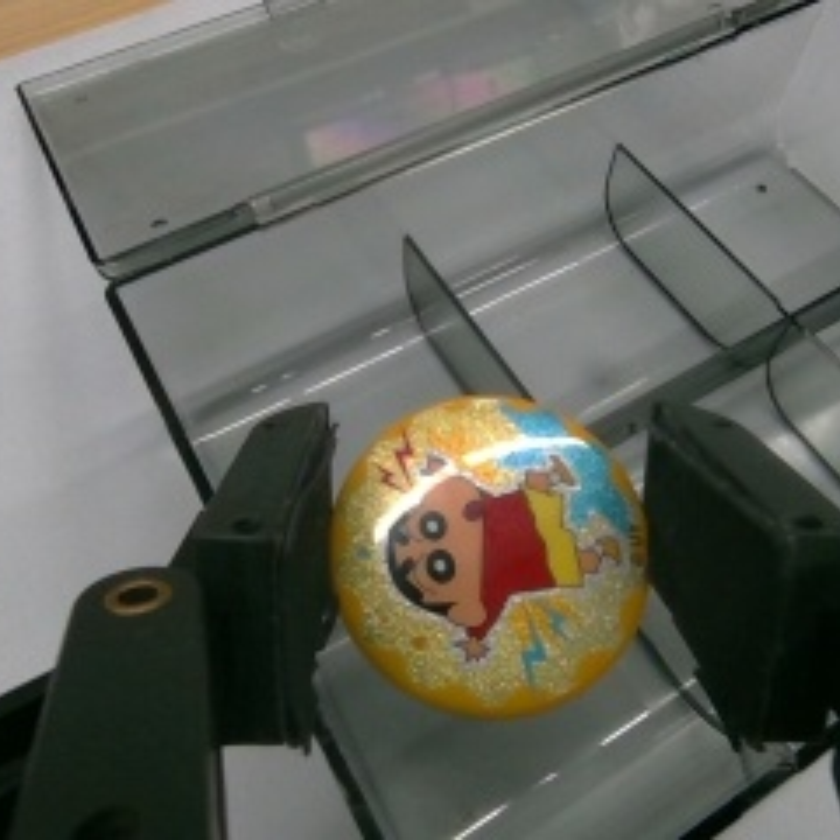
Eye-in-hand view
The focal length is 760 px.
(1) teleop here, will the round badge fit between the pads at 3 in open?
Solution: yes
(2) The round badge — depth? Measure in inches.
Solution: roughly 3.4 in
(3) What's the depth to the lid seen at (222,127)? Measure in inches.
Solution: roughly 8.7 in
